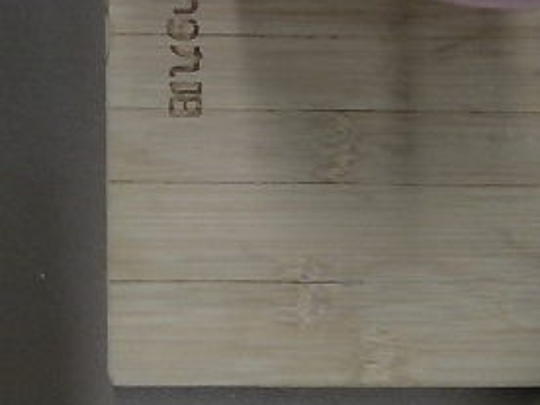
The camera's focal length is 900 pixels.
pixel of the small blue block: Not in this picture
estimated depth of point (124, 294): 11.0 inches
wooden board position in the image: (472, 214)
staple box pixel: Can't see any staple box
